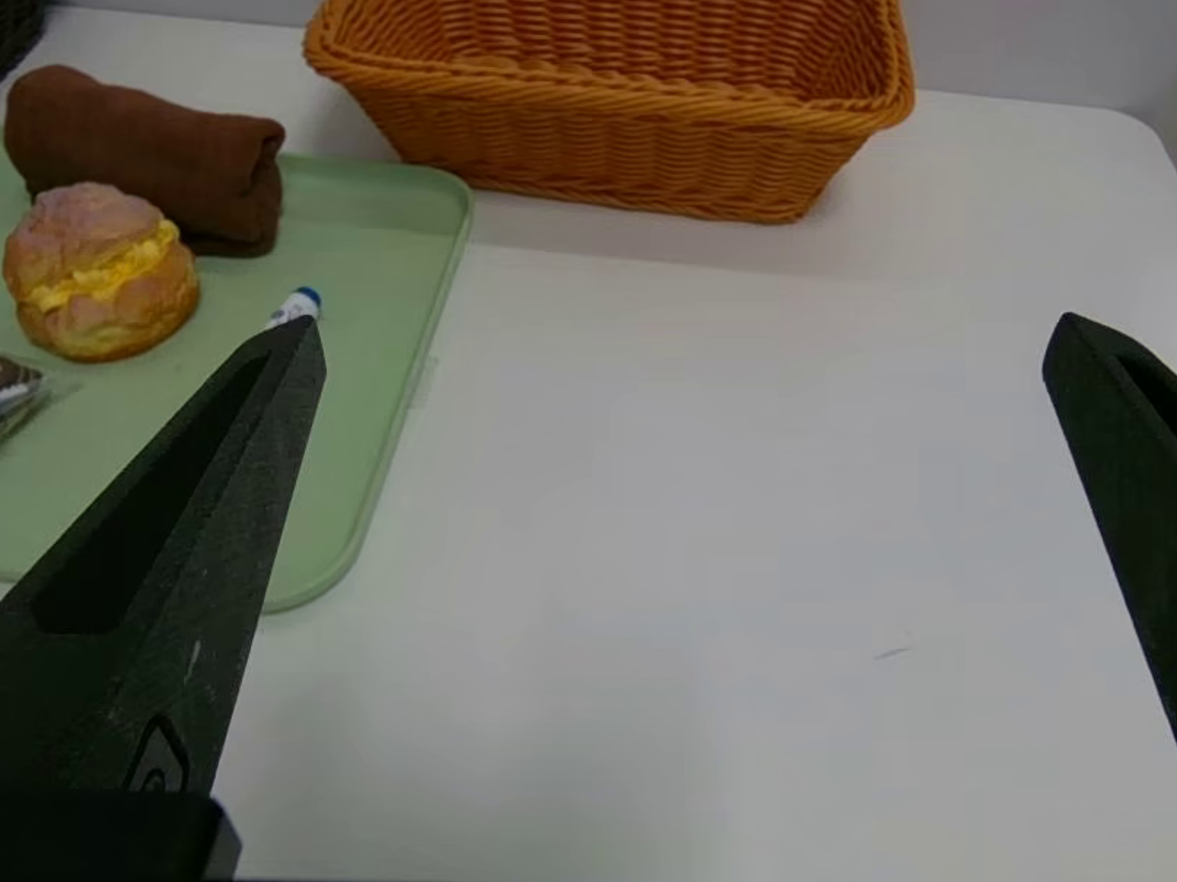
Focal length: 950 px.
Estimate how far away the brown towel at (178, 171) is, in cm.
42.5
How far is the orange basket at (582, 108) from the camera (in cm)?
44.5
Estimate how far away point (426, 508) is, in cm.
36.9
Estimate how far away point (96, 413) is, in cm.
39.0
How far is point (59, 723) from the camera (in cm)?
6.4
